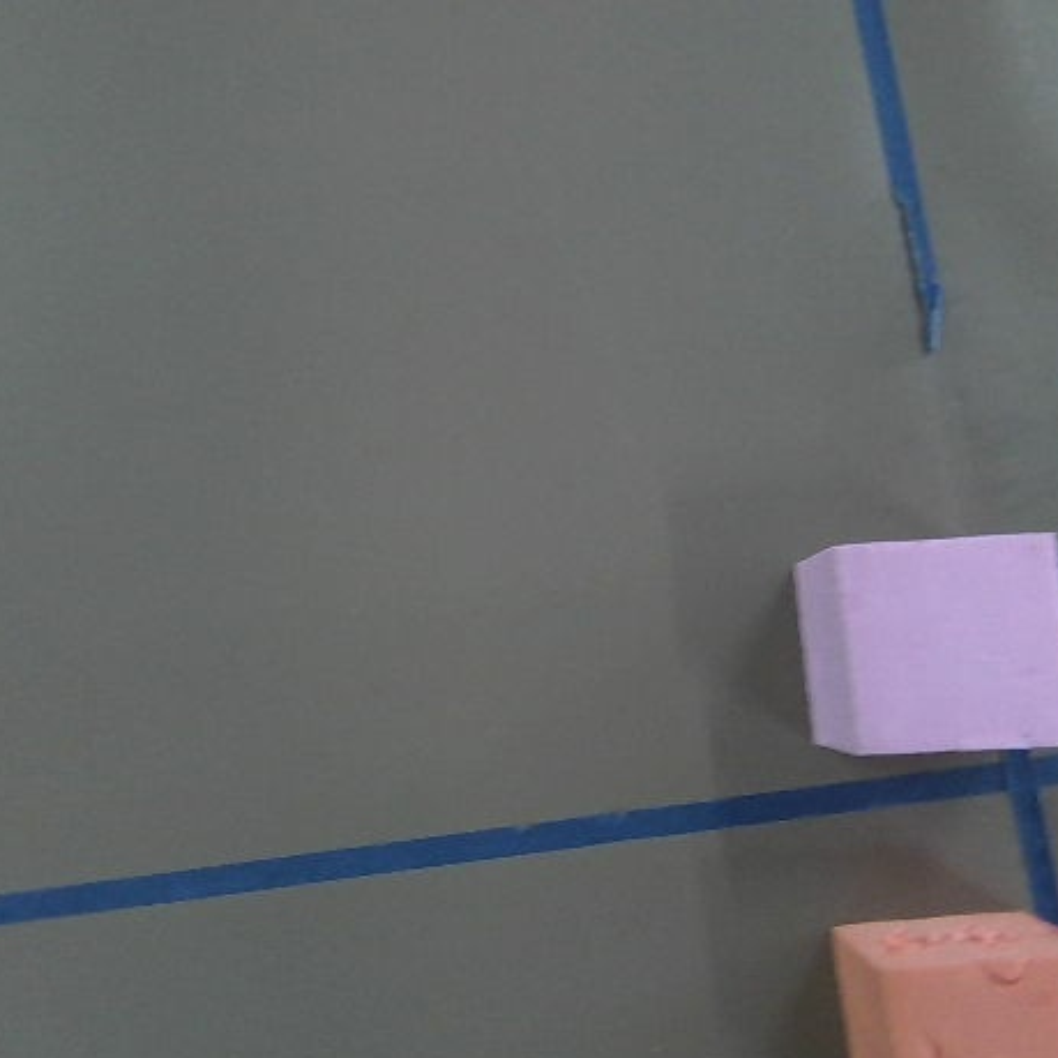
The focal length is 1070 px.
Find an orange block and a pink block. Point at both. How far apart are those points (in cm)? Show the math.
Orange block: at (971, 1008), depth ≈ 27.6 cm
Pink block: at (936, 644), depth ≈ 29.5 cm
Offset across the image ≈ 9.3 cm
Depth offset = 29.5 - 27.6 = 1.9 cm
Straight-line distance = √(offset across the image² + depth offset²) = √(9.3² + 1.9²) = 9.5 cm
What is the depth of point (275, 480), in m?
0.36
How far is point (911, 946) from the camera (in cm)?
30.4
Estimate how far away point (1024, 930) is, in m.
0.31
